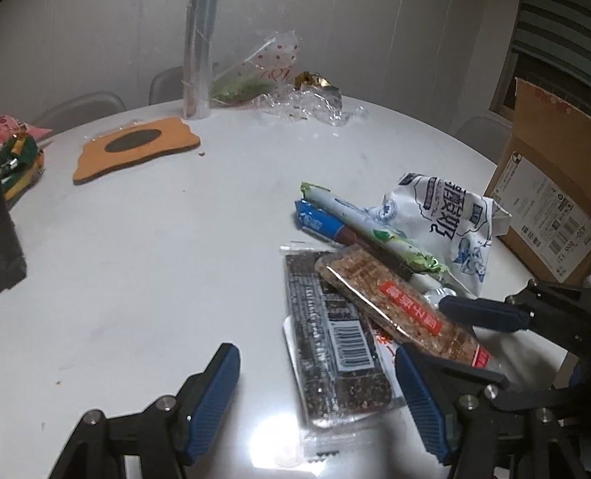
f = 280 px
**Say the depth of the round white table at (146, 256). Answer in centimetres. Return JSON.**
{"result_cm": 18.9}

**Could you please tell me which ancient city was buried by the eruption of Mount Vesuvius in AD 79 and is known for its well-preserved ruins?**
Pompeii was buried by the eruption of Mount Vesuvius in AD 79.

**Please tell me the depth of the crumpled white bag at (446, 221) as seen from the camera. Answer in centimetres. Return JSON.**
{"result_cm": 18.9}

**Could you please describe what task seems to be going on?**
The robot seems to be getting ready to pick up a wrapped snack from the table.

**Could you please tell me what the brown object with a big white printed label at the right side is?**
A cardboard box.

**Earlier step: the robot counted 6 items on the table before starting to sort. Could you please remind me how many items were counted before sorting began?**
The robot counted 6 items before sorting began.

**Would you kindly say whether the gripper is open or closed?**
The gripper is open, with its fingers spread apart.

